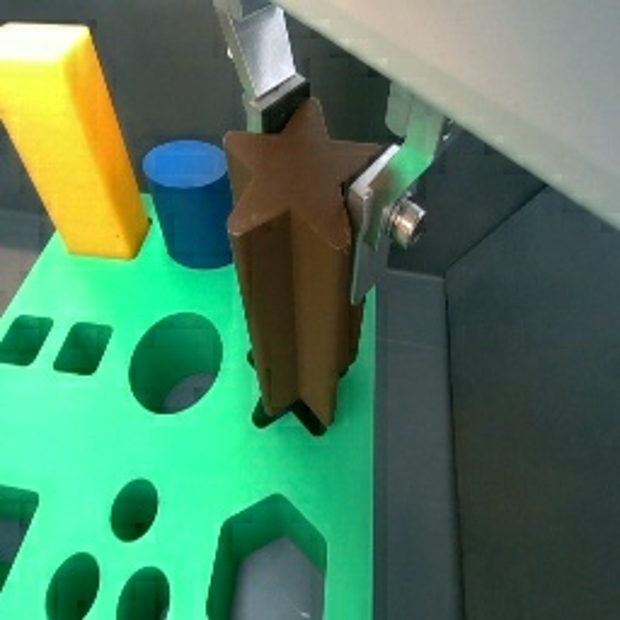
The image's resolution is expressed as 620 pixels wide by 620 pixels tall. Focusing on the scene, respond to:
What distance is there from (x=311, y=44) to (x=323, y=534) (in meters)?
0.227

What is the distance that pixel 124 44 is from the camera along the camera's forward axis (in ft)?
0.920

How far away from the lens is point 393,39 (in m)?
0.073

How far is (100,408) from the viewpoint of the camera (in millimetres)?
200

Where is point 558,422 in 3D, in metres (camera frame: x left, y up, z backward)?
(-0.130, -0.043, -0.191)

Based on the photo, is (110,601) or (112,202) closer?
(110,601)

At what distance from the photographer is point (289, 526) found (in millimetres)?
196

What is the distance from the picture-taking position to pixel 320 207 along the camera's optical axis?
0.117 metres

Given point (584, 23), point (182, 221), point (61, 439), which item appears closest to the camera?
point (584, 23)

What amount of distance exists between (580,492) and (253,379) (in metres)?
0.162

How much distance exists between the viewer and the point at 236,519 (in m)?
0.175

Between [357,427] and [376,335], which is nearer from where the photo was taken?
[357,427]

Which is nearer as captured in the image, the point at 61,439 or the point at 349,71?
the point at 61,439

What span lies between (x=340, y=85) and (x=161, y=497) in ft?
0.728

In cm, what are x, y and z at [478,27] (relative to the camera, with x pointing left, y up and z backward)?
(-2.9, 3.5, -6.2)

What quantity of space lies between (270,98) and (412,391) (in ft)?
0.587

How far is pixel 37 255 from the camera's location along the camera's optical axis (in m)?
0.332

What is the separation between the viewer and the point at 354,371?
0.686ft

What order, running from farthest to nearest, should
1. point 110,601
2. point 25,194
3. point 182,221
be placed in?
point 25,194 > point 182,221 > point 110,601

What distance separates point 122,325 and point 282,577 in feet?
0.468

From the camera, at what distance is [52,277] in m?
0.248

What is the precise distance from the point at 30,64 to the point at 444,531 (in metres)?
0.285

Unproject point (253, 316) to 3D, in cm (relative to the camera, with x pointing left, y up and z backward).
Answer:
(1.8, -0.2, -13.8)
